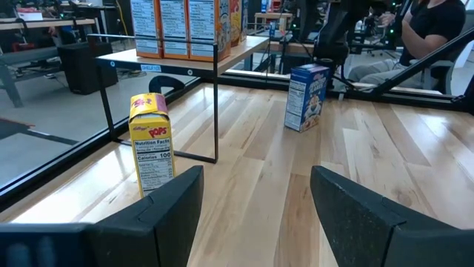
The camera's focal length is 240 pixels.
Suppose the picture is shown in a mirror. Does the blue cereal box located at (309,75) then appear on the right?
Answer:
no
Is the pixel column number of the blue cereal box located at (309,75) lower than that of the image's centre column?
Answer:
no
